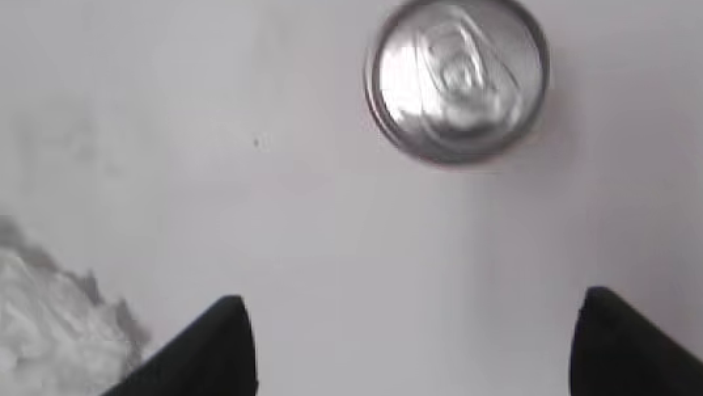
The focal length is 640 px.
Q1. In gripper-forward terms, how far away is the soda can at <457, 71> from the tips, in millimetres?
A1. 85 mm.

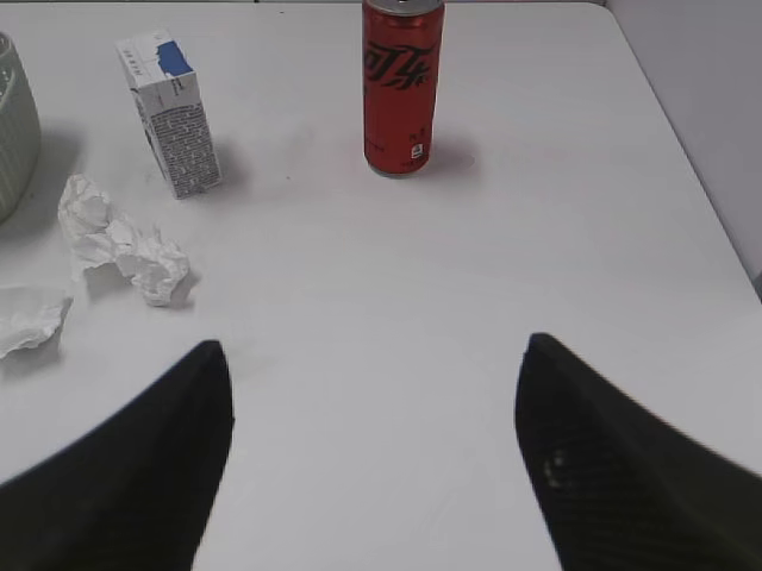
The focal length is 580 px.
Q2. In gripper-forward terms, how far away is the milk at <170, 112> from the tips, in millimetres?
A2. 315 mm.

